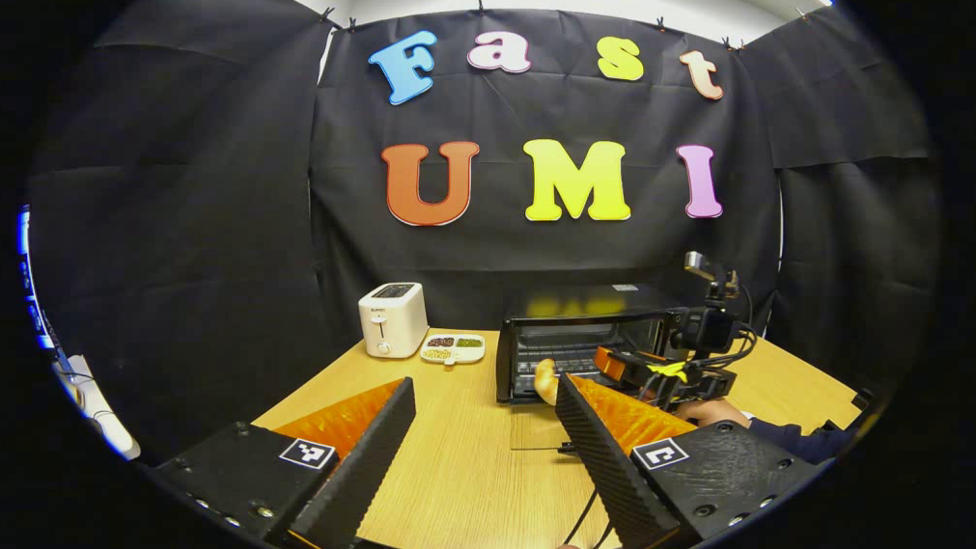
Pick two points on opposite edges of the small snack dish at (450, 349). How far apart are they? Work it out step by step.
True size ≈ 14.4 cm
Opposite edges: (421, 349), (485, 349)
Apparent size = 485 - 421 = 64 px
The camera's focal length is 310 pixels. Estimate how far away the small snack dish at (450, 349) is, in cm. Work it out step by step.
Distance = focal length * true size / apparent size = 310 * 14.4 / 64 = 69.8 cm
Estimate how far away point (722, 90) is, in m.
0.816
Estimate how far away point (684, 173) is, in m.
0.841
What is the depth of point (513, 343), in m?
0.435
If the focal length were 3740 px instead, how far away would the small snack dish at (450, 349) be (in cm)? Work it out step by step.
Distance = focal length * true size / apparent size = 3740 * 14.4 / 64 = 841.5 cm
